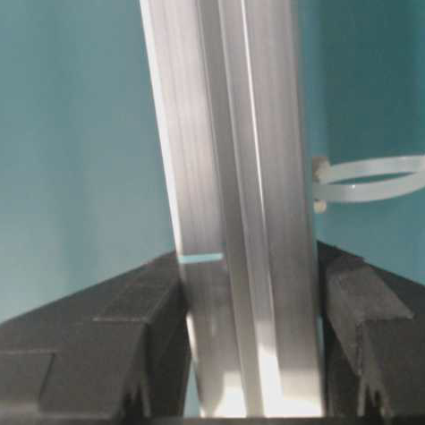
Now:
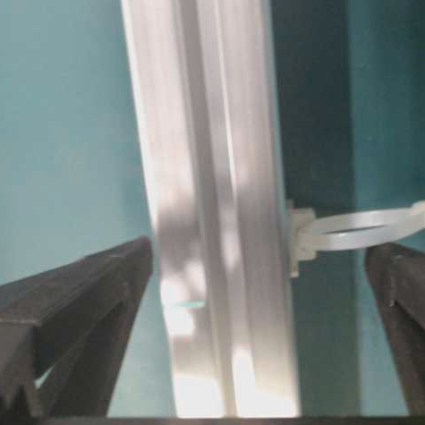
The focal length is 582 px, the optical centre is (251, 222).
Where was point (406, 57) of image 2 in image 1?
[314, 64]
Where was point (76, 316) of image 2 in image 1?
on the gripper
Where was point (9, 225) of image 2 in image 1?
[82, 158]
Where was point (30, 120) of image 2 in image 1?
[98, 96]
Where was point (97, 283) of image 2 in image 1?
on the gripper
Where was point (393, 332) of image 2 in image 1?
on the gripper
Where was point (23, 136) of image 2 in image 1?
[93, 105]
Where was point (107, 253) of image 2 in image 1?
on the gripper
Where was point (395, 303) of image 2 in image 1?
on the gripper
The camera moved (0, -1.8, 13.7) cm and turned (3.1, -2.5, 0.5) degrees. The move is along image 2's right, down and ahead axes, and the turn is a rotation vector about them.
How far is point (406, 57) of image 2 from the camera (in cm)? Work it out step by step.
Same point in image 1: (314, 64)
Lens distortion: small
Corrected for the turn = (314, 64) rotated by (-3.1, 2.5, -0.5) degrees = (338, 96)
Shift in x = 338 − 406 = -68 px
Pixels from centre = 338 − 251 = 87 px
Depth = (focal length × move right − pixels from centre × move ahead) / shift = (582 × 0 − 87 × 13.7) / (-68) = (0 − 1191.9) / (-68) = -1191.9 / (-68) = 17.5 cm
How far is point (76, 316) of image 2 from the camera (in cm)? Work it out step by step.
Same point in image 1: it moves with the camera, so can't triangulate
Depth by eye ≈ 10.8 cm
